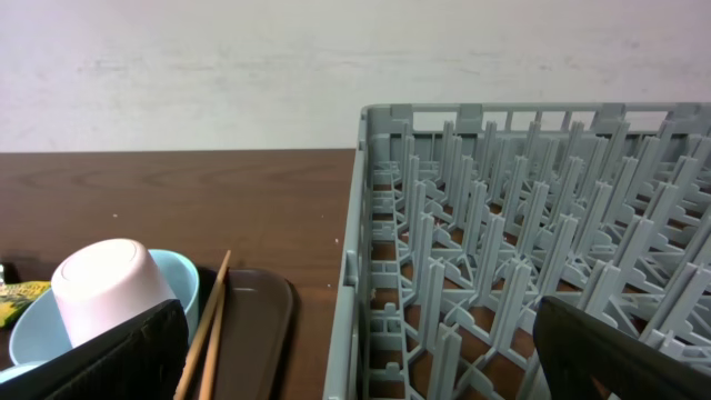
Prompt: To move the cup farther from the middle of the picture, which way would it have to go, left or right?
Response: Left.

Prompt: Of the gripper's left or right sides in the wrist camera view, which one lacks the cup?
Response: Right.

